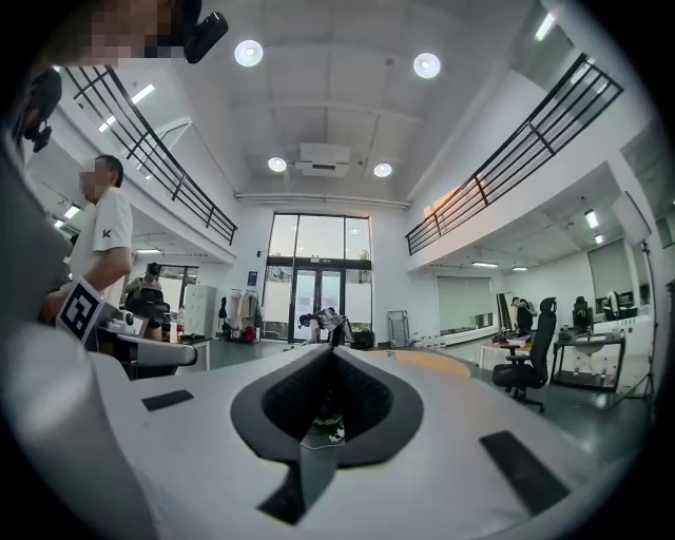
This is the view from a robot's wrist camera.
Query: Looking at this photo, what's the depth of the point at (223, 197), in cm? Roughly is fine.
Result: I'd say 388 centimetres.
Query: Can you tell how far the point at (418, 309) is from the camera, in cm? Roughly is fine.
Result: Roughly 451 centimetres.
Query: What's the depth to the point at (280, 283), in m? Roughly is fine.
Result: Somewhere near 4.70 metres.
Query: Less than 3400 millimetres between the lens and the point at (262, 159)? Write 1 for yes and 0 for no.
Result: 0
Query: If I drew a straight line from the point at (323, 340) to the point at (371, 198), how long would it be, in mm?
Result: approx 4632 millimetres
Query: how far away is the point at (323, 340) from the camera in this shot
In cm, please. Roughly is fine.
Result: About 440 centimetres.
